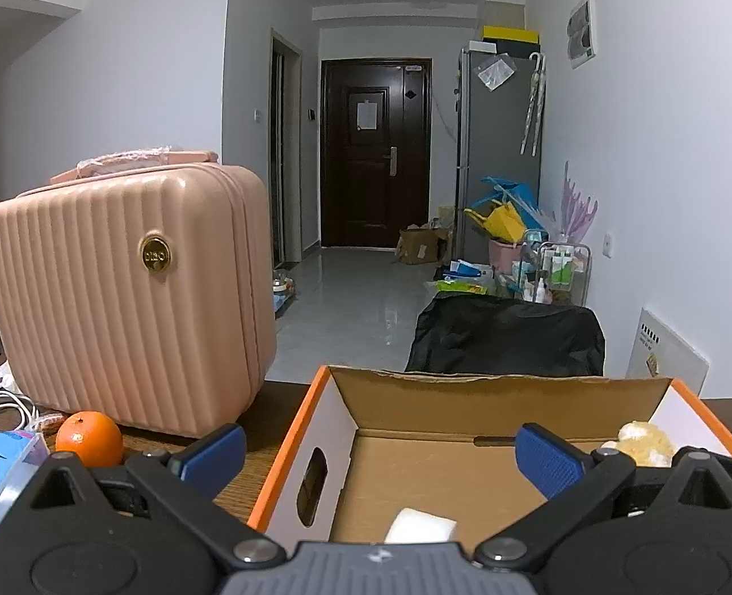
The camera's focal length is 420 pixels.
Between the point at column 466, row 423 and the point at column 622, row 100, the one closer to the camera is the point at column 466, row 423.
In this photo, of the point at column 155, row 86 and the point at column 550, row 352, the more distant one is the point at column 155, row 86.
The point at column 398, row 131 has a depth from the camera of 14.1 ft.
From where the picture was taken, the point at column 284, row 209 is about 12.3 ft away.
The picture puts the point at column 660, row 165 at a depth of 3.5 ft.
